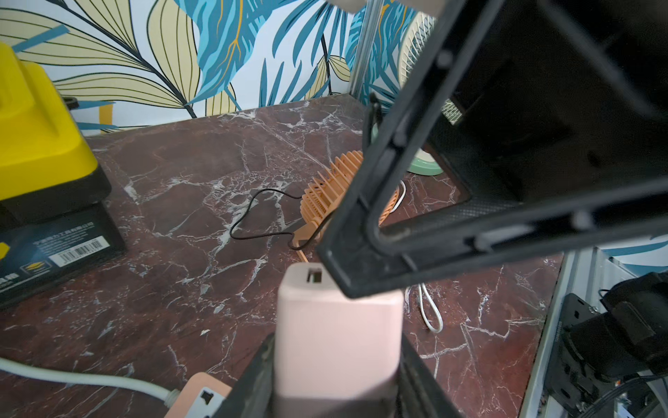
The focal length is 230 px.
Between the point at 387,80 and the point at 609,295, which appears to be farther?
the point at 387,80

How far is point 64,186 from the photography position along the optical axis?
0.643 feet

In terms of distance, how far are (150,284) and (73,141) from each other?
0.163 metres

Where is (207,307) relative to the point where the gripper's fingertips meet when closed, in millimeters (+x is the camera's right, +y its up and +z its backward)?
(-149, -60, -183)

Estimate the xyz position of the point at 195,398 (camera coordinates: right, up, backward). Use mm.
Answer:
(-119, -155, -203)

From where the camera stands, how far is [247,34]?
0.523m

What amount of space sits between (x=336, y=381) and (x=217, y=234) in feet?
1.058

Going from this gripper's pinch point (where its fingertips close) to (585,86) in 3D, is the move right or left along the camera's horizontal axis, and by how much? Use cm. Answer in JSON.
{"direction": "right", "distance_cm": 4.9}

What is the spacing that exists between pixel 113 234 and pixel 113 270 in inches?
1.84

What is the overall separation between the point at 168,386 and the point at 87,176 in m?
0.197

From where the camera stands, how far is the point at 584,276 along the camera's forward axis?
1.510 feet

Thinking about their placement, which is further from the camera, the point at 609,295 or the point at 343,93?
the point at 343,93

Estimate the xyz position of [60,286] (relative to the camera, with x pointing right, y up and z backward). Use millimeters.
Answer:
(-303, -81, -259)

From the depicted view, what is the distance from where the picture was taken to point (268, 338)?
89 millimetres

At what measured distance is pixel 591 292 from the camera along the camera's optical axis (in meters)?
0.435

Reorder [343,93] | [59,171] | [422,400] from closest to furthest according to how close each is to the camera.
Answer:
[422,400] < [59,171] < [343,93]

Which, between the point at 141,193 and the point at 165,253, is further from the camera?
the point at 141,193

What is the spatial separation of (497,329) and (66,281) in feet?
1.822

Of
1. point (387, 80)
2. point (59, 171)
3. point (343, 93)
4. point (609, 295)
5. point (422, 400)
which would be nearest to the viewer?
point (422, 400)

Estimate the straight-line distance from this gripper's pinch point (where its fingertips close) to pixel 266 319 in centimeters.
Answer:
21.9

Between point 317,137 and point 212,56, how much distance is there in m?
0.272

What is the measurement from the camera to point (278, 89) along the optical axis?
2.137 feet

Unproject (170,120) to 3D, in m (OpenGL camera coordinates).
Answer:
(-0.356, 0.180, -0.514)

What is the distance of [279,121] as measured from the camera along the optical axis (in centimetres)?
58.5

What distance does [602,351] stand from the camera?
12.01 inches

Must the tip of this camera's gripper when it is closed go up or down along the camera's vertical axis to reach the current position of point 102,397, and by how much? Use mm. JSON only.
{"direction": "down", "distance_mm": 110}

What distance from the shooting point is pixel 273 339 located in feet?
0.284
